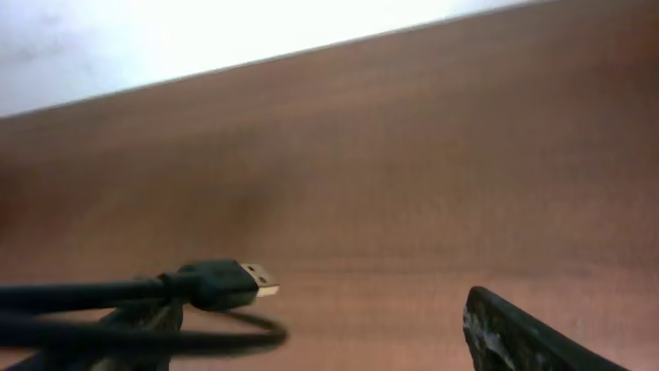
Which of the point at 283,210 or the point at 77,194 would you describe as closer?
the point at 283,210

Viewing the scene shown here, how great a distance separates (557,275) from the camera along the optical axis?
35.2 centimetres

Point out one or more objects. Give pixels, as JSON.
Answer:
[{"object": "USB plug", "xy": [253, 278]}]

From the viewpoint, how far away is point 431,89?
1.637 feet

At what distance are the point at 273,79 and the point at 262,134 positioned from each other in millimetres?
117

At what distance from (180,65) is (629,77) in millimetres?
717

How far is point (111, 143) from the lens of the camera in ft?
2.118

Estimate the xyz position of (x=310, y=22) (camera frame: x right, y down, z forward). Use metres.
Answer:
(-0.028, -0.273, 0.563)

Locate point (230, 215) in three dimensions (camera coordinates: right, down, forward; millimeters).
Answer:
(-144, 48, 497)

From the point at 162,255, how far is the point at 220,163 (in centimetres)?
16.6

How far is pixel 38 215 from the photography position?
612mm

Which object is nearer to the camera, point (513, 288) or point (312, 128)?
point (513, 288)

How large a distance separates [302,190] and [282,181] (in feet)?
0.118

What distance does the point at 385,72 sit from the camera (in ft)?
1.763

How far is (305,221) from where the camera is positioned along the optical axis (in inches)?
18.14

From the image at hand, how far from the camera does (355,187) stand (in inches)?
18.19

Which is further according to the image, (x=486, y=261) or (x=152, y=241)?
(x=152, y=241)

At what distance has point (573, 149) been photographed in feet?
1.327
